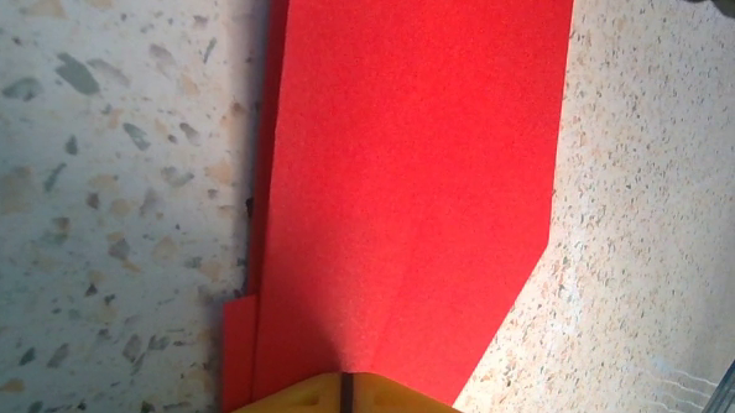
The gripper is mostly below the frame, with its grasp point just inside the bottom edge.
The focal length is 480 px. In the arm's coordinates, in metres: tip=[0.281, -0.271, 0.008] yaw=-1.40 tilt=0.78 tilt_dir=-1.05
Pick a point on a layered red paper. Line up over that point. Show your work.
Layered red paper: at (411, 126)
Where the gripper would land: (335, 395)
Offset right in the picture ≈ 0.015 m
Offset up in the picture ≈ 0.051 m
Picture right, in the arm's axes = (cos(yaw), sin(yaw)) = (cos(-1.40), sin(-1.40)) = (0.170, -0.985)
Picture up, in the arm's axes = (-sin(yaw), cos(yaw)) = (0.985, 0.170)
Move = offset right · picture right + offset up · picture up = 0.015 · (0.170, -0.985) + 0.051 · (0.985, 0.170) = (0.053, -0.006) m
New position = tip + move = (0.281, -0.271) + (0.053, -0.006) = (0.334, -0.277) m
Distance to move = √(0.053² + (-0.006)²) = 0.053 m
Already lined up (within 0.02 m)? 0.053 ≥ 0.02, so no
